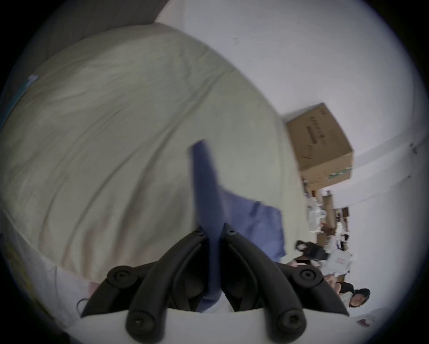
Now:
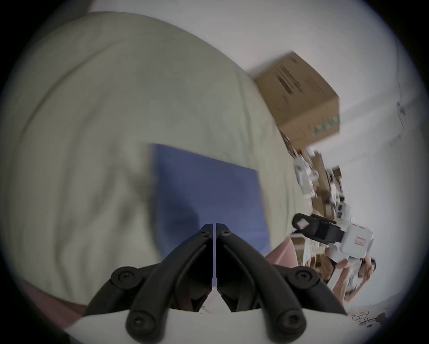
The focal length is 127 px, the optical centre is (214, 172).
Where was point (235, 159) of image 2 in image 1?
[273, 201]
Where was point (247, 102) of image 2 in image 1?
[281, 151]
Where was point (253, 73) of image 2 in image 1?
[286, 118]
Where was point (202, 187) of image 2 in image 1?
[259, 218]
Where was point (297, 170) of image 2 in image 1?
[308, 209]
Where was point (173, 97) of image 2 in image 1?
[246, 155]
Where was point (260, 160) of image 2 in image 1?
[285, 202]
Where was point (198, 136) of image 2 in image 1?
[258, 186]
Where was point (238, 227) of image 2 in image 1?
[270, 243]
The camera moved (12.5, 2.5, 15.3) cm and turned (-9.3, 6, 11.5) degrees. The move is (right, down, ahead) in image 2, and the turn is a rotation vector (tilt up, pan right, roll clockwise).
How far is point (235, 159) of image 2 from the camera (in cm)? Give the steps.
In image 1: (273, 201)
Lens distortion: too large to triangulate
Estimated depth ≈ 28.6 cm
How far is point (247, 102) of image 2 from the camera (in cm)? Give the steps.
In image 1: (281, 151)
Lens distortion: too large to triangulate
Estimated depth ≈ 50.2 cm
